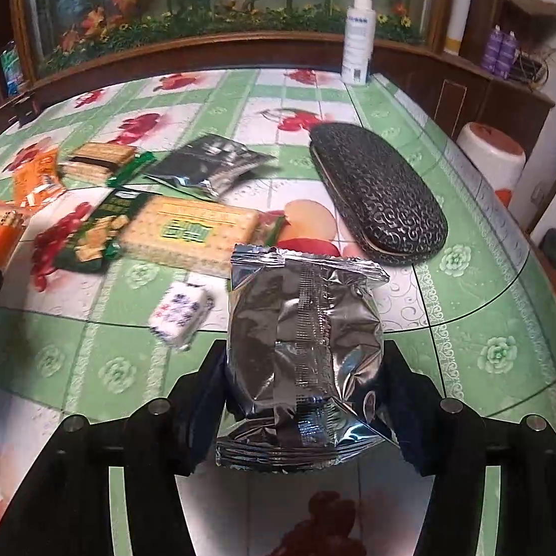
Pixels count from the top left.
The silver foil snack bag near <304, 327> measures 5.0 centimeters across.
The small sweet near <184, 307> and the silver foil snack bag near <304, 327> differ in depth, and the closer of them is the silver foil snack bag.
